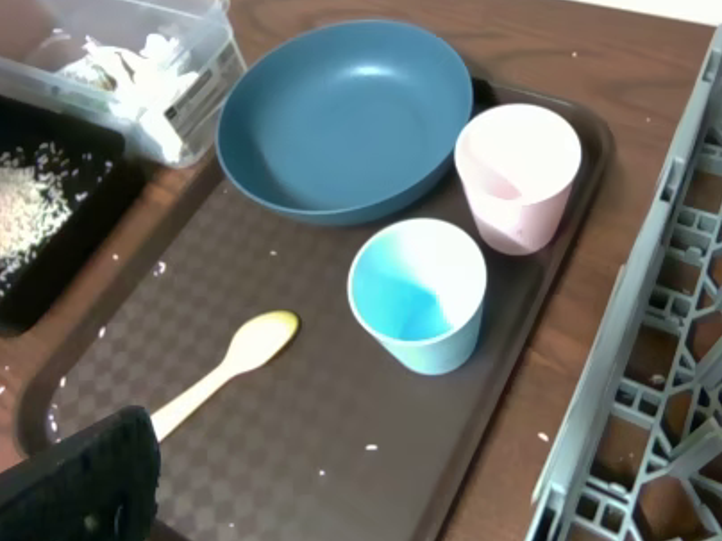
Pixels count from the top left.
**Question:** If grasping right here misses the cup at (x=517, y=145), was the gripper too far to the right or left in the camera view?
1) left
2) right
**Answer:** 1) left

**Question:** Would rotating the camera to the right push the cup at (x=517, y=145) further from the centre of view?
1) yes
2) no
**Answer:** 2) no

